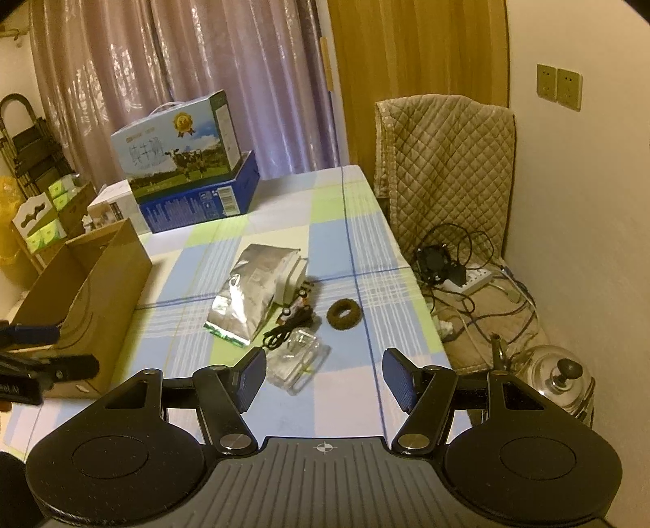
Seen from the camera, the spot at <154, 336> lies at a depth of 444mm.
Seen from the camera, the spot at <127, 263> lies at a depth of 494mm.
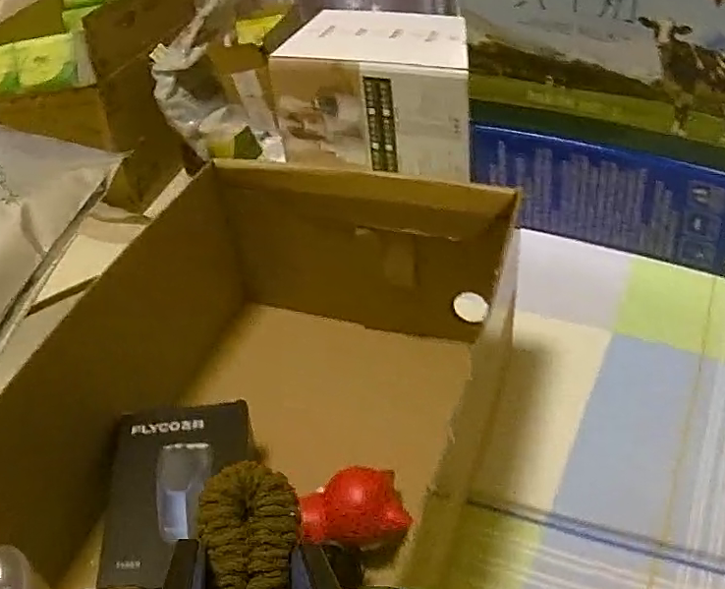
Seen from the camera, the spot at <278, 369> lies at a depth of 508mm.
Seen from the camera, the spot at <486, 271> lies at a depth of 469mm.
